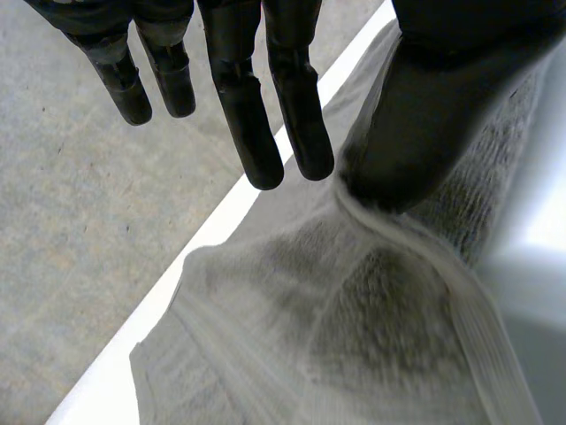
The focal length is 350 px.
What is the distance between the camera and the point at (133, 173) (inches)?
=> The depth is 24.1 inches.
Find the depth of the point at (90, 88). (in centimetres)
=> About 57.9 centimetres.
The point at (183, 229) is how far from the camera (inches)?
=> The depth is 25.7 inches.
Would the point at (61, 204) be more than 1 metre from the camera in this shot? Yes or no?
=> no
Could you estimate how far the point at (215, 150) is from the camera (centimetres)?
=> It's 67.1 centimetres away.
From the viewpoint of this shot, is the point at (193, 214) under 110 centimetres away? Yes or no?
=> yes
